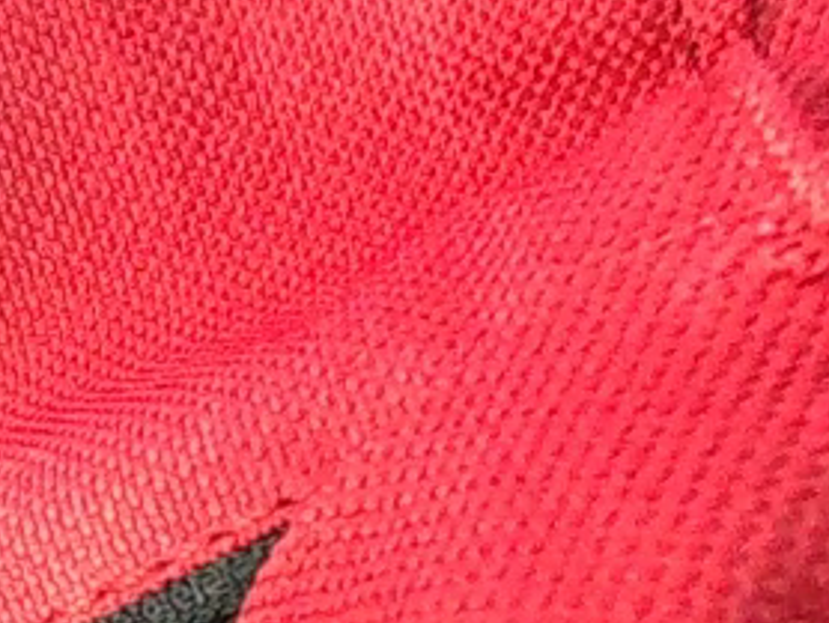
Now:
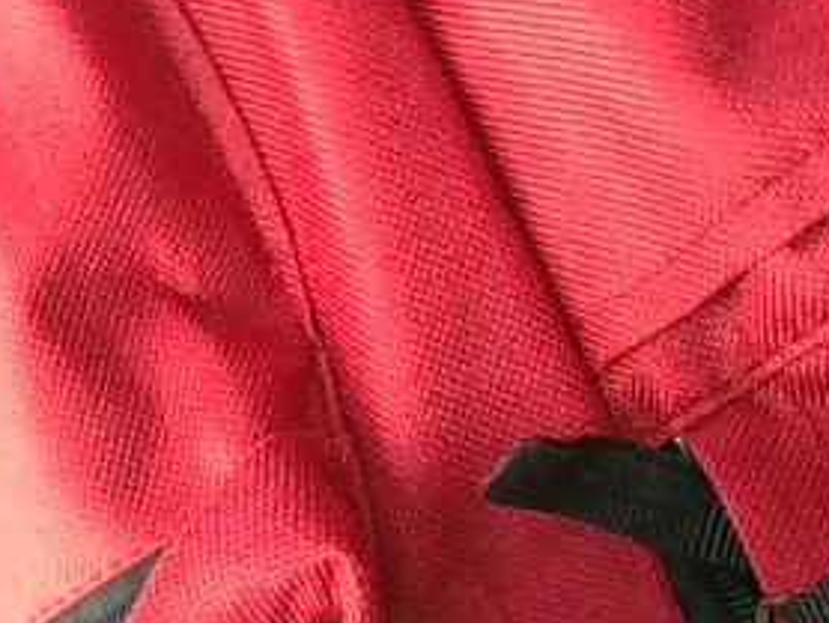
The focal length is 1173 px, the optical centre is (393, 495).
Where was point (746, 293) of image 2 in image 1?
out of view
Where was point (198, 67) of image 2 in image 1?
out of view
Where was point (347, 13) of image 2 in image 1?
out of view
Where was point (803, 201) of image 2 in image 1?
out of view
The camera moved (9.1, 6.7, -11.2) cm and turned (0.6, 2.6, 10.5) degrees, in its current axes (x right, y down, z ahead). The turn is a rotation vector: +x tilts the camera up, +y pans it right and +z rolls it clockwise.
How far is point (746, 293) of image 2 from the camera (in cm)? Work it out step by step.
Match in image 1: out of view, so can't triangulate
Depth ≈ 15.1 cm
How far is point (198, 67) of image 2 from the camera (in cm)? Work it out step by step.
Match in image 1: out of view, so can't triangulate
Depth ≈ 16.4 cm
